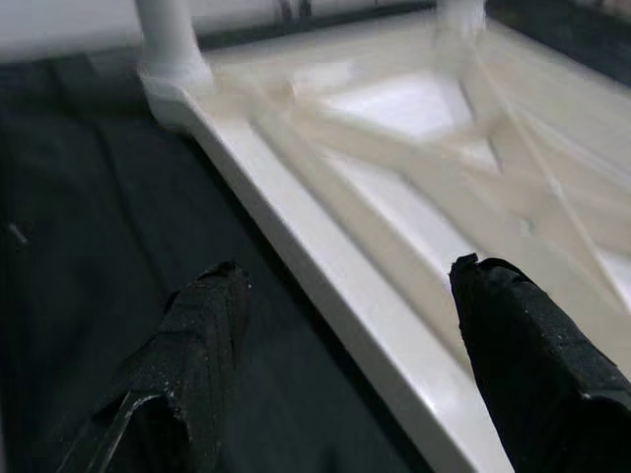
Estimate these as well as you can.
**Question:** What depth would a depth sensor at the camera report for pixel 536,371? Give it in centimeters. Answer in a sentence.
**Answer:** Pixel 536,371 is at a depth of 6.6 cm.

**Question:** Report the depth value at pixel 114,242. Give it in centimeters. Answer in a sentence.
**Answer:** The camera depth at pixel 114,242 is 25.8 cm.

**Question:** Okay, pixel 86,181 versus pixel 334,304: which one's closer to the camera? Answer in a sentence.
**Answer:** In this photo, of pixel 86,181 and pixel 334,304, the one closer to the camera is pixel 334,304.

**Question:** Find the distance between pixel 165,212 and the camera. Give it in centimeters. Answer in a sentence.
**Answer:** Seen from the camera, pixel 165,212 lies at a depth of 27.7 cm.

